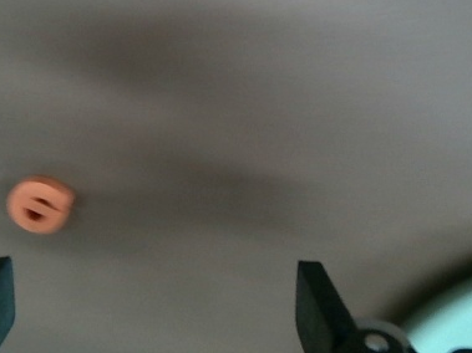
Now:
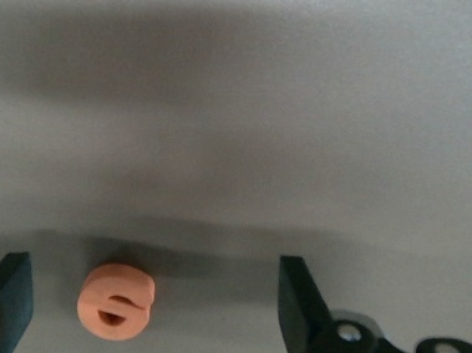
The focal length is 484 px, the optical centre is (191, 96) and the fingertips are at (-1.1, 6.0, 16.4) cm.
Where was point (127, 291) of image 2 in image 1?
[49, 197]
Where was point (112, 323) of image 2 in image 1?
[35, 219]
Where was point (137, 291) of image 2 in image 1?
[57, 197]
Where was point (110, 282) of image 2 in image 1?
[35, 187]
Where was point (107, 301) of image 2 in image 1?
[32, 201]
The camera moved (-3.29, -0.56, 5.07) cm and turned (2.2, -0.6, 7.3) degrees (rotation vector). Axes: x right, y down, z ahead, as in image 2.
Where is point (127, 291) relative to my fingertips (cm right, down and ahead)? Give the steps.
In image 1: (49, 197)
Lens distortion: small
With the camera's turn undone = (49, 197) rotated by (-2.2, 0.6, -7.3) degrees = (68, 233)
Disparity in x = 68 - 127 = -59 px
Pixels from centre = 68 - 191 = -123 px
Depth = (focal length * move right - pixels from centre * move ahead) / disparity = (484 * (-3.29) - (-123) * 5.07) / (-59) = (-1592.36 - (-623.61)) / (-59) = -968.75 / (-59) = 16.4 cm
Right of the camera = (x - centre x) * depth / focal length = (127 - 191) * 16.4 / 484 = -2.2 cm
Down from the camera = (y - centre y) * depth / focal length = (291 - 96) * 16.4 / 484 = 6.6 cm
Offset = (right, down, depth) - fingertips = (-2.2, 6.6, 16.4) - (-1.1, 6.0, 16.4) = (-1.1, 0.6, 0.0) cm
Between the fingers? yes
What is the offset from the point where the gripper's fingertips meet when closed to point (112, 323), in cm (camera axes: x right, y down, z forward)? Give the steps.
In image 1: (35, 219)
Lens distortion: small
With the camera's turn undone = (35, 219) rotated by (-2.2, 0.6, -7.3) degrees = (57, 257)
Disparity in y = 257 - 323 = -66 px
Pixels from centre = 257 - 96 = 161 px
Depth = (focal length * move down - pixels from centre * move ahead) / disparity = (484 * (-0.56) - 161 * 5.07) / (-66) = (-271.04 - 816.27) / (-66) = -1087.31 / (-66) = 16.5 cm
Right of the camera = (x - centre x) * depth / focal length = (112 - 191) * 16.5 / 484 = -2.7 cm
Down from the camera = (y - centre y) * depth / focal length = (323 - 96) * 16.5 / 484 = 7.7 cm
Offset = (right, down, depth) - fingertips = (-2.7, 7.7, 16.5) - (-1.1, 6.0, 16.4) = (-1.6, 1.7, 0.1) cm
Between the fingers? no
